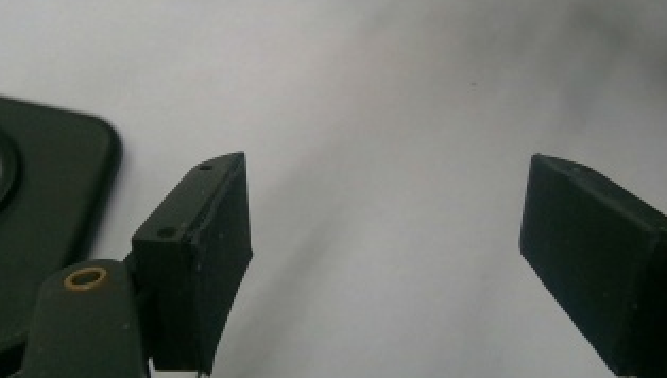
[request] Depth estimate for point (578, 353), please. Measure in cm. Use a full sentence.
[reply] Measured from the camera, point (578, 353) is 17.3 centimeters away.
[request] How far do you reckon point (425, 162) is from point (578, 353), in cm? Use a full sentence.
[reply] As the crow flies, point (425, 162) to point (578, 353) is 9.4 centimeters.
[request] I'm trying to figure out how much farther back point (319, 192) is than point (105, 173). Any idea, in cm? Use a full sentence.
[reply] The camera's distance to point (319, 192) is greater than its distance to point (105, 173) by 2.6 centimeters.
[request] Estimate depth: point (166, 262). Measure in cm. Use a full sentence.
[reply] Point (166, 262) has a depth from the camera of 7.0 centimeters.
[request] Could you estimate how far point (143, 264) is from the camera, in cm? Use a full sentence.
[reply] Point (143, 264) is at a depth of 7.1 centimeters.
